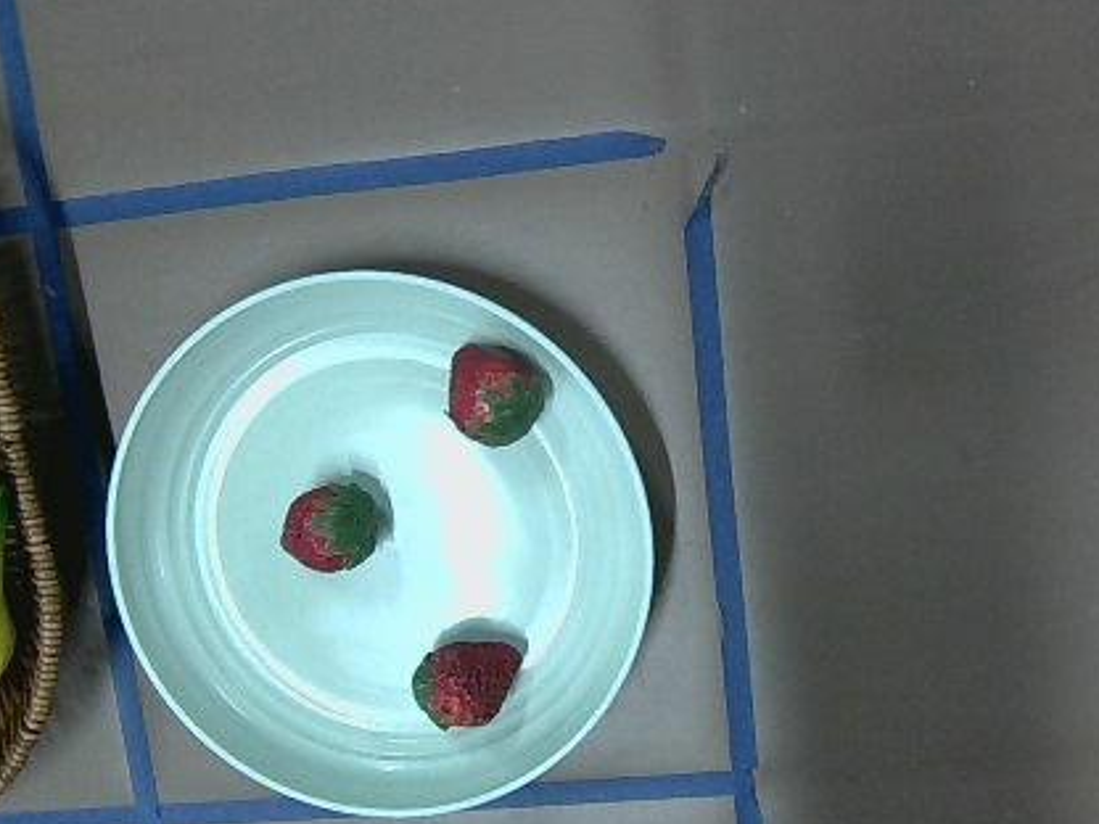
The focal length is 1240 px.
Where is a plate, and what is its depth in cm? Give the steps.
Position in the image: (196, 632)
Endpoints: (335, 274), (425, 813)
Apparent size = √((425 - 335)² + (813 - 274)²) = 546 px
True size ≈ 20.0 cm
Distance from the camera = focal length · true size / apparent size = 1240 · 20.0 / 546 = 45.4 cm
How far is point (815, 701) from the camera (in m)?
0.46
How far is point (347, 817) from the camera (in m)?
0.49
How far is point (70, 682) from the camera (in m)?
0.49
